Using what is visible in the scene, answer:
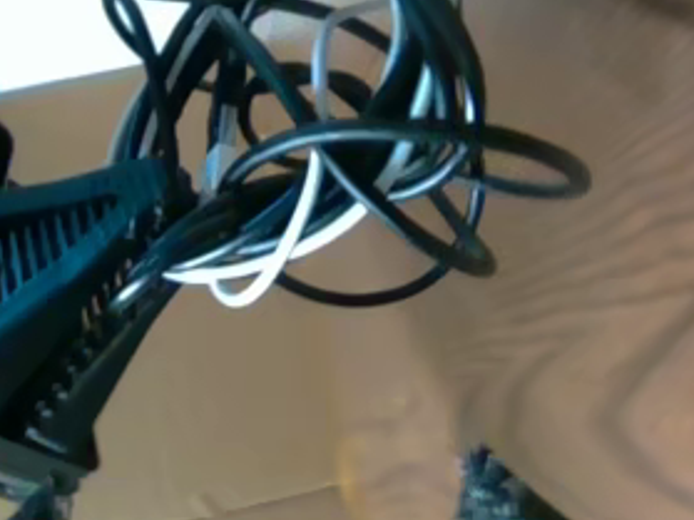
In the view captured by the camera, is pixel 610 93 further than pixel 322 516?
No

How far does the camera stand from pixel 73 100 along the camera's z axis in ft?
3.45

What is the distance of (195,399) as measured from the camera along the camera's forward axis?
99.4 cm

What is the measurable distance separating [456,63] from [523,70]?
164 millimetres

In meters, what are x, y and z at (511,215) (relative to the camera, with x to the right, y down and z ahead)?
(0.072, -0.020, 0.377)

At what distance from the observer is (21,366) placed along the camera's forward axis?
7.33 inches

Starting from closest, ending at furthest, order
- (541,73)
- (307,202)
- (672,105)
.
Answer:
(307,202) < (672,105) < (541,73)

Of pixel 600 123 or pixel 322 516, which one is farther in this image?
pixel 322 516

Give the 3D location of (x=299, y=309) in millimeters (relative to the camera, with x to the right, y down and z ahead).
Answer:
(-63, 63, 1038)

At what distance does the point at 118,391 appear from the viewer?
978 millimetres

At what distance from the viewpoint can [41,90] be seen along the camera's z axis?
3.438 ft

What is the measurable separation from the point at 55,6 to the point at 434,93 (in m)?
0.84

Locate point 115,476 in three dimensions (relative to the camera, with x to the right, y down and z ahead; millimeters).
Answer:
(-281, 263, 957)

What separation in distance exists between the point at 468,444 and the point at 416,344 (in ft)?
0.29

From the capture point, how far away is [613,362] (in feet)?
1.04

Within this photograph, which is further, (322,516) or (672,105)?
(322,516)

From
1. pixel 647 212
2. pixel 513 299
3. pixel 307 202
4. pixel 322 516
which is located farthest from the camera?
pixel 322 516

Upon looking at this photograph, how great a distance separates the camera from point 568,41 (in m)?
0.30

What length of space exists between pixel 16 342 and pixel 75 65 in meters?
0.94

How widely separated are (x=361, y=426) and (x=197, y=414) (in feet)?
0.81

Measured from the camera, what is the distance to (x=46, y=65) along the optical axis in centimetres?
100.8

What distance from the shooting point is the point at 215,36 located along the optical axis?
0.665ft

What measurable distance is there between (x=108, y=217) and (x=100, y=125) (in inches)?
36.12
